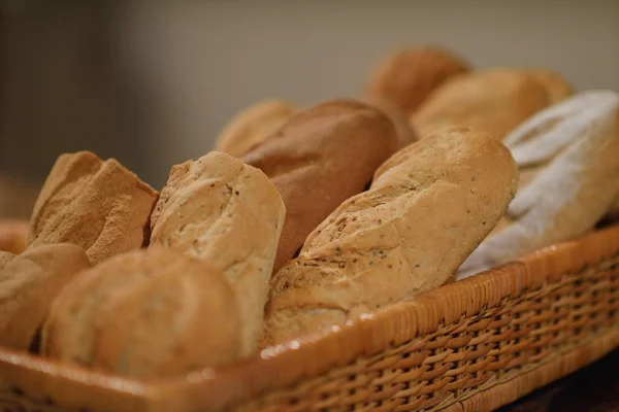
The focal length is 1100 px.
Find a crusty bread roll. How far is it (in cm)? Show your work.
Location: (394, 234)
Opposite edges: (264, 337), (506, 149)
Apparent size = √((506 − 264)² + (337 − 149)²) = 306 px
Actual size ≈ 15.0 cm
Depth = focal length × actual size ÷ apparent size = 1100 × 15.0 ÷ 306 = 53.9 cm
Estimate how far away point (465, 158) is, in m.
0.56
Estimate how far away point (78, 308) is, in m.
0.46
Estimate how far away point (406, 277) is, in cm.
52.9
